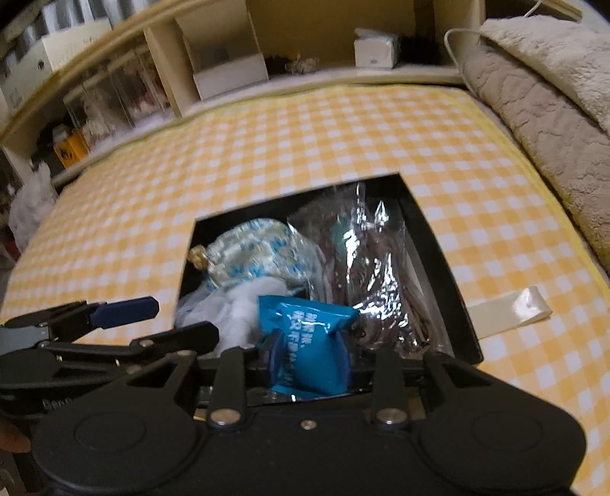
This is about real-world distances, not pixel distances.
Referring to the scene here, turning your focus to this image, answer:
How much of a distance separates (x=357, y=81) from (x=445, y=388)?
1.989 feet

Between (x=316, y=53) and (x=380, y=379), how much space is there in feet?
2.69

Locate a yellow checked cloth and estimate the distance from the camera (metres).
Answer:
(305, 133), 0.416 metres

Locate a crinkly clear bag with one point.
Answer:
[365,275]

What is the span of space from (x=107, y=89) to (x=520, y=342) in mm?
984

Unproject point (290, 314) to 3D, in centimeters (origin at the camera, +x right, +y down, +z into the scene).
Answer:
(-1.1, 2.7, 15.1)

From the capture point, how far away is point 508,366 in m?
0.17

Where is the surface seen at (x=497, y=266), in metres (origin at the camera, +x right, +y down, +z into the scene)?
(0.183, 0.002, 0.235)

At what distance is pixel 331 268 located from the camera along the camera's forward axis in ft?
0.68

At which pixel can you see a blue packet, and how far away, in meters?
[305, 324], 0.146 meters

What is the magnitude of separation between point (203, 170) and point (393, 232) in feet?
1.08

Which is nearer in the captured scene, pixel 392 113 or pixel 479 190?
pixel 479 190

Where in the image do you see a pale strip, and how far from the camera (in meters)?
[511, 309], 0.203 meters

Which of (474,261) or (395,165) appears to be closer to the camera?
(474,261)

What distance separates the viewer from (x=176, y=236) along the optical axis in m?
0.34

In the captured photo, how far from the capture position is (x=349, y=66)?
0.55 m

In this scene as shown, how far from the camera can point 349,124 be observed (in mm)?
411

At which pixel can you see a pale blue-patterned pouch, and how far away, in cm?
(259, 251), 21.4 cm

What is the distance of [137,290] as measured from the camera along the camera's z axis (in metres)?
0.30

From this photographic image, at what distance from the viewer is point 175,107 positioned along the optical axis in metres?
0.51

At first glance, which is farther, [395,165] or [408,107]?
[408,107]

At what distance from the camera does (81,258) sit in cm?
34.7
